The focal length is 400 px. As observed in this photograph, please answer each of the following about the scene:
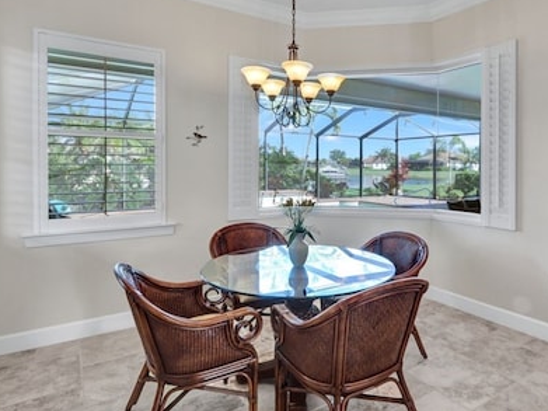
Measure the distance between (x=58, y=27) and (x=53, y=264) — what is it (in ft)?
5.84

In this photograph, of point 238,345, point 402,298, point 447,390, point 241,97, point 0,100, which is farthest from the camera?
point 241,97

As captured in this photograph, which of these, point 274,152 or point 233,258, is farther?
point 274,152

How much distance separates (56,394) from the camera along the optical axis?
2650 millimetres

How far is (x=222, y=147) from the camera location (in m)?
3.80

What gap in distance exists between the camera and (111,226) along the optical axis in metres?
3.44

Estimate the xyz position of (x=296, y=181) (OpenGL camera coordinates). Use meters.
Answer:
(0.26, 0.26, -4.28)

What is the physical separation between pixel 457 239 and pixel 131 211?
293 cm

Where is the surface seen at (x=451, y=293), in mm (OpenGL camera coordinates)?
(1734, -854, -3737)

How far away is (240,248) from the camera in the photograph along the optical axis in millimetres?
3357

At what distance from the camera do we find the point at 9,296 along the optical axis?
3.21 m

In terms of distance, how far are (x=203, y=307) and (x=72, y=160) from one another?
1658mm

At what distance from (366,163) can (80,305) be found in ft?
9.67

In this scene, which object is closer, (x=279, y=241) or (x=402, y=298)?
(x=402, y=298)

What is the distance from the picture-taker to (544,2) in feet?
9.02

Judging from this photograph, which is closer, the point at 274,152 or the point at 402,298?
the point at 402,298

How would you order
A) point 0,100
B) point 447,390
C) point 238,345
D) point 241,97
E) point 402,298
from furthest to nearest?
point 241,97, point 0,100, point 447,390, point 238,345, point 402,298

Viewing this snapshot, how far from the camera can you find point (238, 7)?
3.75 metres

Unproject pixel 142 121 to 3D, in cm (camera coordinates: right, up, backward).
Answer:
(-107, 71, -348)

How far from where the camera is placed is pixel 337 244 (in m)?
4.24

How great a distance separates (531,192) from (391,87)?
1.86 metres

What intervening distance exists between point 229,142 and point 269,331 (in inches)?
67.8

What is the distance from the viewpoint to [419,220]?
3941 millimetres
